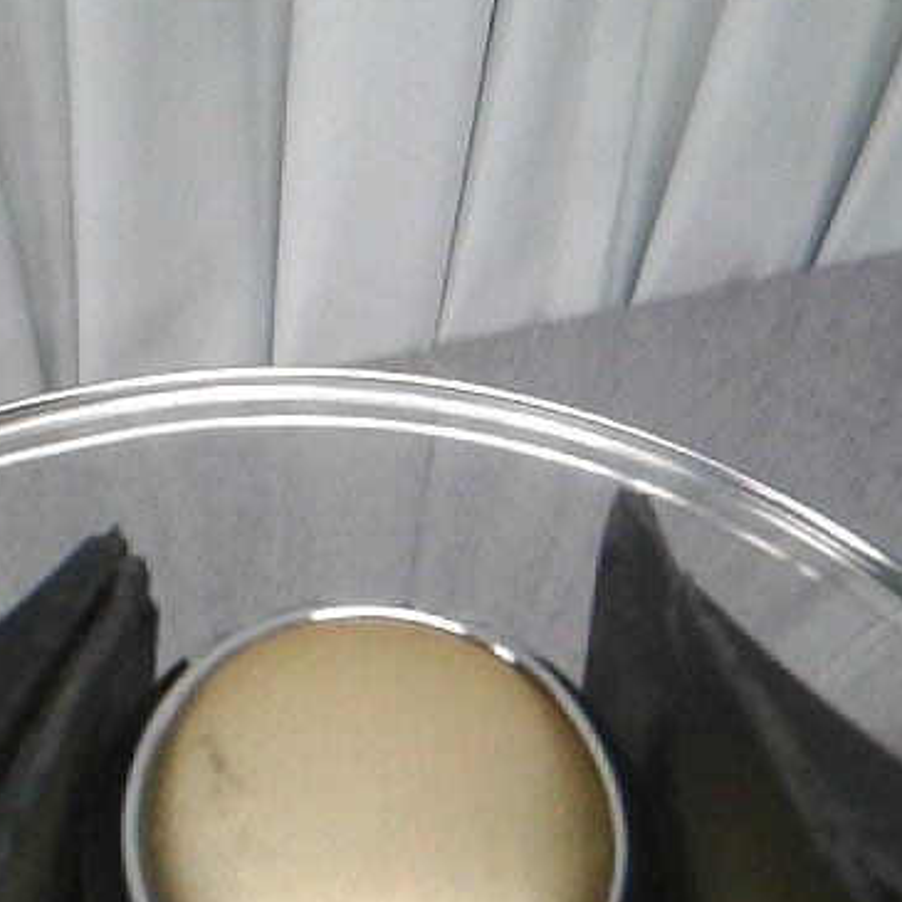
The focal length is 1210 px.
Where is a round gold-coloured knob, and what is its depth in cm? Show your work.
Position in the image: (374, 824)
Edges: (124, 809), (626, 809)
Size in pixels = 626 - 124 = 502 px
Real size ≈ 3.9 cm
Depth = focal length · real size / size in pixels = 1210 · 3.9 / 502 = 9.4 cm
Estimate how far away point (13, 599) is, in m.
0.207
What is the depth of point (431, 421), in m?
0.218
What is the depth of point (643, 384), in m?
0.629
